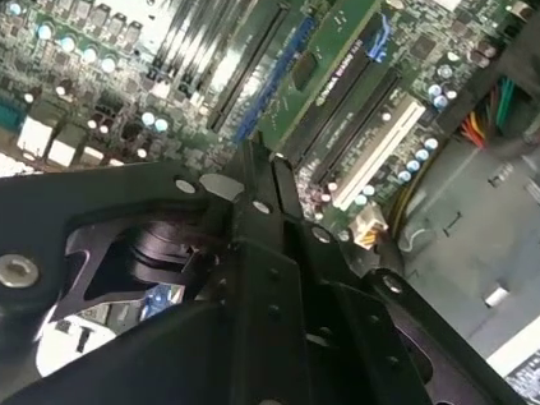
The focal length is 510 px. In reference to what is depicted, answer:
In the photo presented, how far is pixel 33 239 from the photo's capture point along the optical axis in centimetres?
7.8

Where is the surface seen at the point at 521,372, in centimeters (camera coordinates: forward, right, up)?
(24.6, 11.7, -7.9)

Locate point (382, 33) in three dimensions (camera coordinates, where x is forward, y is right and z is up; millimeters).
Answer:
(294, 64, 96)

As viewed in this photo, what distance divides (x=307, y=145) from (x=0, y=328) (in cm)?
28.2

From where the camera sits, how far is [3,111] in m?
0.32

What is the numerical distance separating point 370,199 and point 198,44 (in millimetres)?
160

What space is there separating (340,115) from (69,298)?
0.866ft

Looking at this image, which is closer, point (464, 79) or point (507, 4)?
point (507, 4)

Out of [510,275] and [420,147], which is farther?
[420,147]

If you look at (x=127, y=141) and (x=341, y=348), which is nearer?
(x=341, y=348)

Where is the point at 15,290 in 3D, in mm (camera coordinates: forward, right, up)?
(69, -36, -12)

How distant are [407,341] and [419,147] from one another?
245 mm

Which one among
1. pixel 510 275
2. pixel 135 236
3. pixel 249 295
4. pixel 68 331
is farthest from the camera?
pixel 510 275

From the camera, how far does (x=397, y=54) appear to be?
312mm

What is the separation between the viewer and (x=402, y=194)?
356 mm

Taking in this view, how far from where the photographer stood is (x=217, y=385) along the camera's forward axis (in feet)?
0.23

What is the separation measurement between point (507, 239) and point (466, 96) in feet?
0.31

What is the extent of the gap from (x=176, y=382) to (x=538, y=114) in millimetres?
251

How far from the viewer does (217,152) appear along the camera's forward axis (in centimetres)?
34.3

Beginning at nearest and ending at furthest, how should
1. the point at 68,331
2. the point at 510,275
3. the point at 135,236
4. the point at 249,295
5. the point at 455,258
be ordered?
1. the point at 249,295
2. the point at 135,236
3. the point at 68,331
4. the point at 510,275
5. the point at 455,258

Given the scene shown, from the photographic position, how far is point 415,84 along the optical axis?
32.3 centimetres

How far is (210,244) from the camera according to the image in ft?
0.39

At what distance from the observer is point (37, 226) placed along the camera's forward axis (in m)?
0.08
